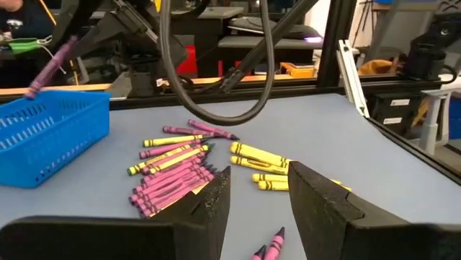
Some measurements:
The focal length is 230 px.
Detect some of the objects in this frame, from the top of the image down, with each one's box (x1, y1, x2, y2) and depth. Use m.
blue plastic basket: [0, 91, 109, 188]; 0.229 m
yellow crayon: [143, 135, 206, 147]; 0.308 m
yellow crayon: [230, 142, 292, 168]; 0.293 m
yellow crayon: [127, 144, 191, 176]; 0.258 m
yellow crayon: [149, 144, 212, 174]; 0.260 m
yellow crayon: [230, 156, 288, 176]; 0.266 m
yellow crayon: [252, 173, 288, 182]; 0.248 m
yellow crayon: [258, 181, 289, 191]; 0.240 m

